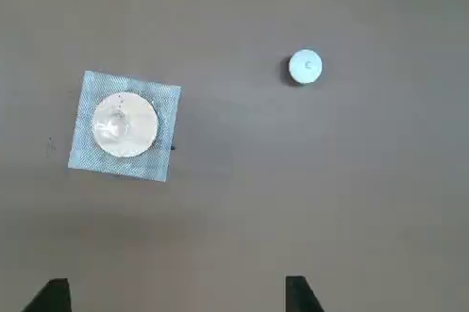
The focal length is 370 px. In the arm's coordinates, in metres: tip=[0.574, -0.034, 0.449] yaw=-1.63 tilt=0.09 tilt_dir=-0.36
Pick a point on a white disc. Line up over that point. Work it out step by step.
White disc: pixel (124, 124)
Going straight down, the gripper lands at: (190, 175)
Offset right in the picture ≈ -0.082 m
Offset up in the picture ≈ 0.078 m
Picture right, in the arm's axes = (cos(yaw), sin(yaw)) = (cos(-1.63), sin(-1.63)) = (-0.059, -0.998)
Picture up, in the arm's axes = (-sin(yaw), cos(yaw)) = (0.998, -0.059)
Move = offset right × picture right + offset up × picture up = -0.082 × (-0.059, -0.998) + 0.078 × (0.998, -0.059) = (0.083, 0.077) m
New position = tip + move = (0.574, -0.034) + (0.083, 0.077) = (0.657, 0.043) m
Distance to move = √(0.083² + 0.077²) = 0.113 m
Lined up before moving (within 0.02 m)? 0.113 ≥ 0.02, so no
